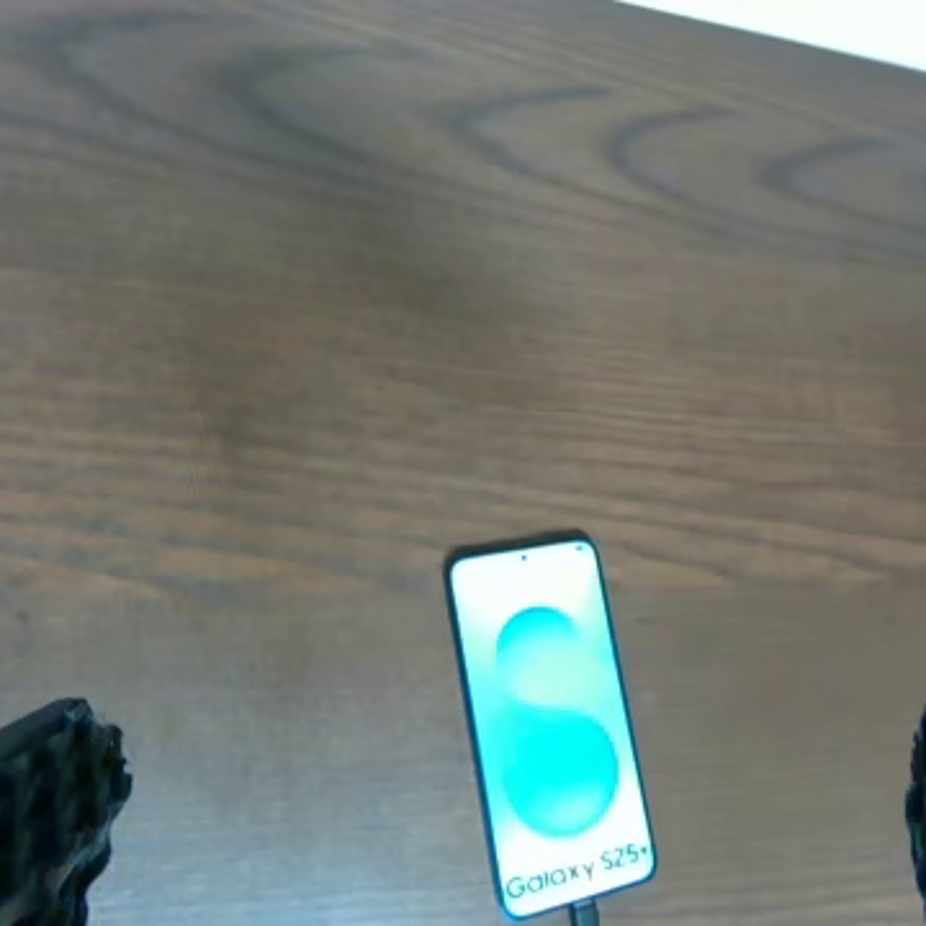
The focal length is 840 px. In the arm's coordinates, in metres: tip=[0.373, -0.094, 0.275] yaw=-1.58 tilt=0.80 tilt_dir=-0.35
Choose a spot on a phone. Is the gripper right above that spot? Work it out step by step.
Phone: pixel (549, 711)
Going straight down, the gripper lands at: (295, 722)
Offset right in the image: about 0.110 m
Offset up in the image: about 0.006 m
Image right, in the arm's axes = (cos(yaw), sin(yaw)) = (cos(-1.58), sin(-1.58)) = (-0.009, -1.000)
Image up, in the arm's axes = (-sin(yaw), cos(yaw)) = (1.000, -0.009)
Move = offset right * image right + offset up * image up = 0.110 * (-0.009, -1.000) + 0.006 * (1.000, -0.009) = (0.005, -0.110) m
New position = tip + move = (0.373, -0.094) + (0.005, -0.110) = (0.378, -0.204) m
Distance to move = sqrt(0.005^2 + (-0.110)^2) = 0.110 m
Lined up (within 0.02 m)? 0.110 >= 0.02, so no
